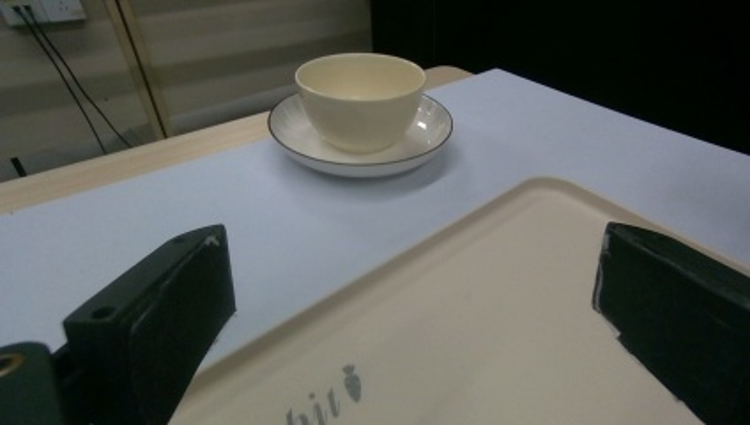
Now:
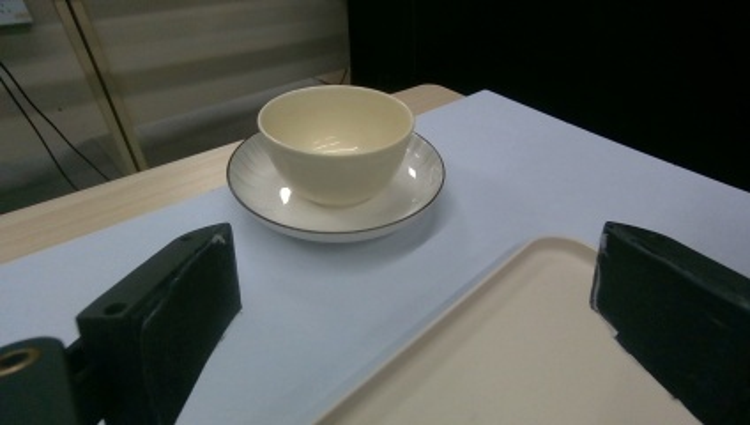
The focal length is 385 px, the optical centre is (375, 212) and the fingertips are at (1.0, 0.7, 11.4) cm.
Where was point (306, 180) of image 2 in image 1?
[334, 126]
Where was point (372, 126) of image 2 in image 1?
[390, 86]
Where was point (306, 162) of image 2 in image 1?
[334, 107]
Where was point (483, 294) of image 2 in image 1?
[482, 216]
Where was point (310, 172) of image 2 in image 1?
[337, 118]
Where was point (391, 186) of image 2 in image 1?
[405, 139]
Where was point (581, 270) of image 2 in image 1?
[571, 206]
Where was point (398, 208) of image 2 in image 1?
[411, 152]
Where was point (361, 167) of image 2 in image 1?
[379, 113]
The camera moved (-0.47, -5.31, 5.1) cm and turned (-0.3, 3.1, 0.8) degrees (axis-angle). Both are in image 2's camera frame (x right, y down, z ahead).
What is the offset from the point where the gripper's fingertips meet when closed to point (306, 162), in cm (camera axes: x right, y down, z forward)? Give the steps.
In image 1: (334, 107)
Lens distortion: small
Without the rotation = (334, 107) rotated by (0.3, -3.1, -0.8) degrees = (311, 105)
Shift in y = 105 − 162 = -57 px
Pixels from centre = 105 − 212 = -107 px
Depth = (focal length × move down − pixels from centre × move ahead) ÷ shift = (385 × (-5.31) − (-107) × 5.1) ÷ (-57) = (-2044.35 − (-545.7)) ÷ (-57) = -1498.65 ÷ (-57) = 26.3 cm
Right of the camera = (x − centre x) × depth ÷ focal length = (306 − 375) × 26.3 ÷ 385 = -4.7 cm
Down from the camera = (y − centre y) × depth ÷ focal length = (162 − 212) × 26.3 ÷ 385 = -3.4 cm
Offset = (right, down, depth) − fingertips = (-4.7, -3.4, 26.3) − (1.0, 0.7, 11.4) = (-5.7, -4.1, 14.9) cm
Between the fingers? no
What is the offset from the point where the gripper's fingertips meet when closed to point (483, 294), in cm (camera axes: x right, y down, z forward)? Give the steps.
In image 1: (482, 216)
Lens distortion: small
Without the rotation = (482, 216) rotated by (0.3, -3.1, -0.8) degrees = (460, 213)
Shift in y = 213 − 294 = -81 px
Pixels from centre = 213 − 212 = 1 px
Depth = (focal length × move down − pixels from centre × move ahead) ÷ shift = (385 × (-5.31) − 1 × 5.1) ÷ (-81) = (-2044.35 − 5.1) ÷ (-81) = -2049.45 ÷ (-81) = 25.3 cm
Right of the camera = (x − centre x) × depth ÷ focal length = (483 − 375) × 25.3 ÷ 385 = 7.1 cm
Down from the camera = (y − centre y) × depth ÷ focal length = (294 − 212) × 25.3 ÷ 385 = 5.4 cm
Offset = (right, down, depth) − fingertips = (7.1, 5.4, 25.3) − (1.0, 0.7, 11.4) = (6.1, 4.7, 13.9) cm
Between the fingers? no
